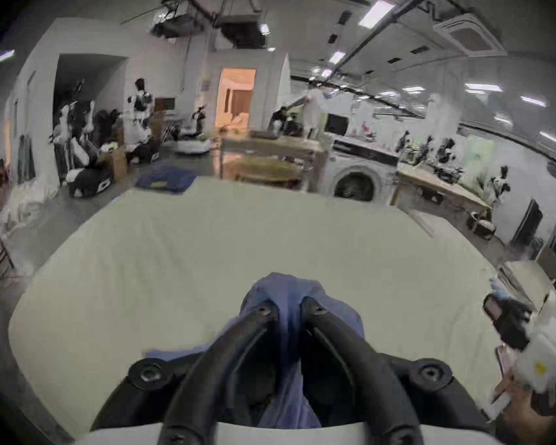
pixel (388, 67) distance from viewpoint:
15.4 feet
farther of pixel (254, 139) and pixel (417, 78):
Pixel (417, 78)
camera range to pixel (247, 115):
17.5 feet
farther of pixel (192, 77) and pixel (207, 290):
Pixel (192, 77)
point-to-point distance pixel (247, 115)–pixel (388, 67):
19.4 feet
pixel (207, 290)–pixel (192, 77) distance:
20.2 feet
